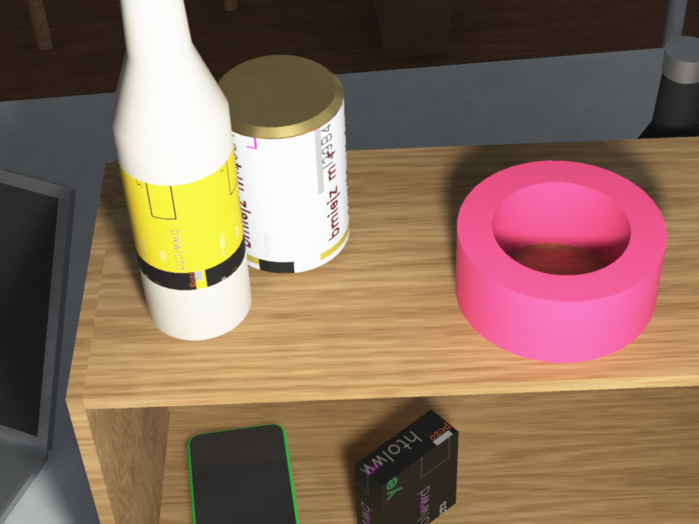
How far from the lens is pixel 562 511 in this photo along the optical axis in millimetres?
959

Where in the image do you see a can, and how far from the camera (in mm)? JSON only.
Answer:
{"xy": [289, 161], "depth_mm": 714}

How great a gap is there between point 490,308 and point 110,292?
223mm

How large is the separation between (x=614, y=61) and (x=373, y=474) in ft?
2.126

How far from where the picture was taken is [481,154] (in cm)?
85.2

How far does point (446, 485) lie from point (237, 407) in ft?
0.612

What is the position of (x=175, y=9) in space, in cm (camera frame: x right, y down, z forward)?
(-8.1, -11.8, 61.6)

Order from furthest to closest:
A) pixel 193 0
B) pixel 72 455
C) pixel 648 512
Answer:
pixel 193 0
pixel 72 455
pixel 648 512

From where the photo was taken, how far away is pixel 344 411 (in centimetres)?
103.2

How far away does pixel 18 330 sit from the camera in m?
0.991

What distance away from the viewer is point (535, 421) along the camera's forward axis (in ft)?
3.343

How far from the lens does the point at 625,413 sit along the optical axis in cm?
102.1

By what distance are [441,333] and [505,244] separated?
0.074 meters

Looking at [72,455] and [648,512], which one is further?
[72,455]

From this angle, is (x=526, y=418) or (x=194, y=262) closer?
(x=194, y=262)

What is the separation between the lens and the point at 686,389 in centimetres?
102.9

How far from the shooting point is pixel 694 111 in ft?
2.905

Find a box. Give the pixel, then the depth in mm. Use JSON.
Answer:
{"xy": [409, 474], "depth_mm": 892}

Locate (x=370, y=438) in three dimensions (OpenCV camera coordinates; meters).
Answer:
(0.016, 0.135, 1.012)
